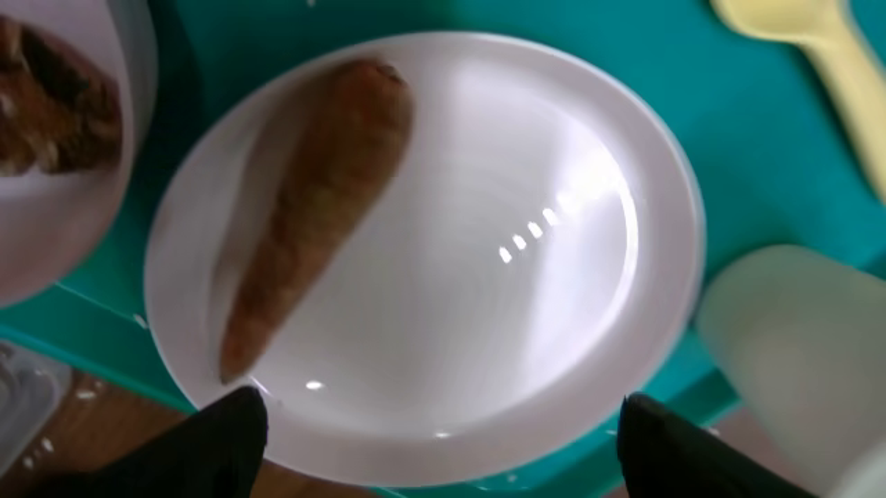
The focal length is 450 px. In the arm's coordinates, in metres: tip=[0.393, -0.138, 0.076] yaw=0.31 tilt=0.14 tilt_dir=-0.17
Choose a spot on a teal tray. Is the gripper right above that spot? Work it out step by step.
Teal tray: pixel (730, 87)
Spot straight below the gripper: (415, 242)
Offset right in the picture ≈ 0.108 m
Offset up in the picture ≈ 0.051 m
Picture right, in the arm's axes = (cos(yaw), sin(yaw)) = (cos(0.31), sin(0.31)) = (0.952, 0.305)
Picture up, in the arm's axes = (-sin(yaw), cos(yaw)) = (-0.305, 0.952)
Move = offset right · picture right + offset up · picture up = 0.108 · (0.952, 0.305) + 0.051 · (-0.305, 0.952) = (0.087, 0.081) m
New position = tip + move = (0.393, -0.138) + (0.087, 0.081) = (0.480, -0.057) m
Distance to move = √(0.087² + 0.081²) = 0.119 m
Lined up (within 0.02 m)? 0.119 ≥ 0.02, so no
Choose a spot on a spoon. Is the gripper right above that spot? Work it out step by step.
Spoon: pixel (807, 22)
Spot straight below the gripper: (415, 242)
Offset right in the picture ≈ 0.117 m
Offset up in the picture ≈ 0.071 m
Picture right, in the arm's axes = (cos(yaw), sin(yaw)) = (cos(0.31), sin(0.31)) = (0.952, 0.305)
Picture up, in the arm's axes = (-sin(yaw), cos(yaw)) = (-0.305, 0.952)
Move = offset right · picture right + offset up · picture up = 0.117 · (0.952, 0.305) + 0.071 · (-0.305, 0.952) = (0.090, 0.103) m
New position = tip + move = (0.393, -0.138) + (0.090, 0.103) = (0.483, -0.035) m
Distance to move = √(0.090² + 0.103²) = 0.137 m
Lined up (within 0.02 m)? 0.137 ≥ 0.02, so no
